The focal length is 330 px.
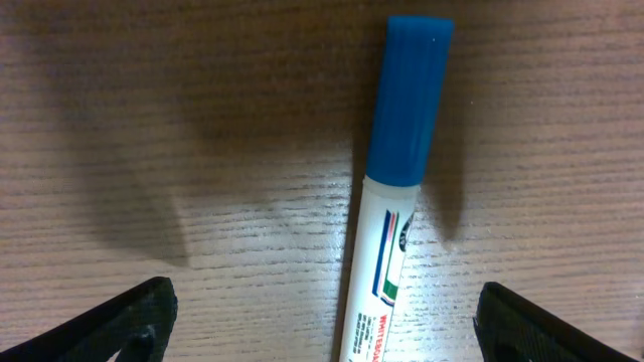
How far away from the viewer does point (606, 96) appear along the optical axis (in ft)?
0.307

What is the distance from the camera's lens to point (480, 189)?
10.4 cm

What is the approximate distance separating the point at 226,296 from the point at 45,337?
0.200ft

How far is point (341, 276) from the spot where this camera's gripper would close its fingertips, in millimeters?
20

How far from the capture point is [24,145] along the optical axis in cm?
9.2

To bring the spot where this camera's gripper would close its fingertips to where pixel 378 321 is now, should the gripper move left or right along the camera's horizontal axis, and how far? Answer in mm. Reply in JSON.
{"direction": "right", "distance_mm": 18}

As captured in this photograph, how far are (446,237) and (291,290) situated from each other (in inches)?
2.26

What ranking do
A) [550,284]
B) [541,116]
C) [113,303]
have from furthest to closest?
[550,284]
[541,116]
[113,303]

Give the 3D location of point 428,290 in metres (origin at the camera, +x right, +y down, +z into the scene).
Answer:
(0.038, 0.040, 0.120)

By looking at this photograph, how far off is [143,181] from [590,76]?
0.133m

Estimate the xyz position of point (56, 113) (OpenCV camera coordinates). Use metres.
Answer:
(-0.073, -0.019, 0.088)

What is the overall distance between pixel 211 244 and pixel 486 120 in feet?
0.309

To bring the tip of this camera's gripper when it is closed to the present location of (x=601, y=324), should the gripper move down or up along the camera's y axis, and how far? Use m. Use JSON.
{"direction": "down", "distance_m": 0.024}

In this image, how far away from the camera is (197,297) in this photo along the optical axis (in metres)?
0.117

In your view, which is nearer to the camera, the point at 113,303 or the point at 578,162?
the point at 113,303

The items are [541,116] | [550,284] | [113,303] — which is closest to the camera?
[113,303]

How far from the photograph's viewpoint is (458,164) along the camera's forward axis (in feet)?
0.325

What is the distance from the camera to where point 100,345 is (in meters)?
0.066

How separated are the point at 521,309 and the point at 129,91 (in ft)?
0.368

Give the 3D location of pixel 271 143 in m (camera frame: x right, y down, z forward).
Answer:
(-0.015, -0.011, 0.094)

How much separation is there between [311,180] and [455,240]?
54mm

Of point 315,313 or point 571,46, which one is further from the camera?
point 315,313

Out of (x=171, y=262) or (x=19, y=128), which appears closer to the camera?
(x=19, y=128)

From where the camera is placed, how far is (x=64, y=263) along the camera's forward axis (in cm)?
11.0

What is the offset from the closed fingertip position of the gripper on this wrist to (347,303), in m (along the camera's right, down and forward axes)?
(0.009, 0.007, 0.014)

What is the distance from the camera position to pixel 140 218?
0.341ft

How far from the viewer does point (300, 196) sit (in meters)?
0.102
